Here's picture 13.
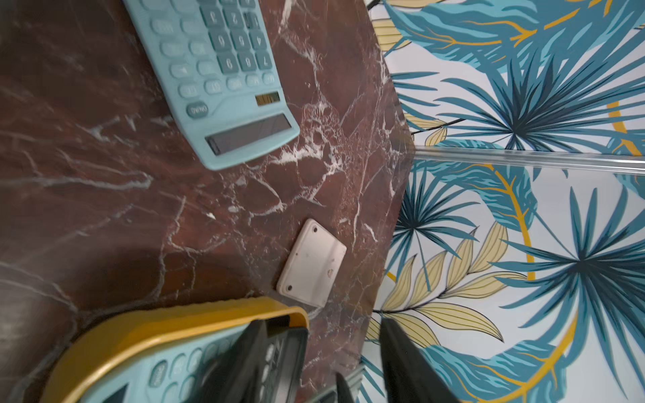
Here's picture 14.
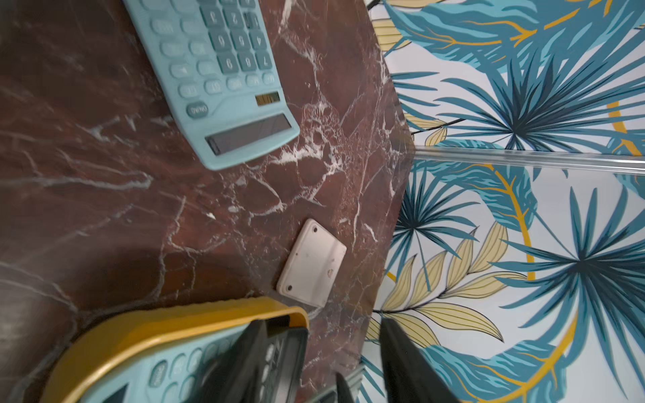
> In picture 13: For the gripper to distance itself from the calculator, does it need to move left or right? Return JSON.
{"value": "right"}
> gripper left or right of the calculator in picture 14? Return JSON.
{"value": "right"}
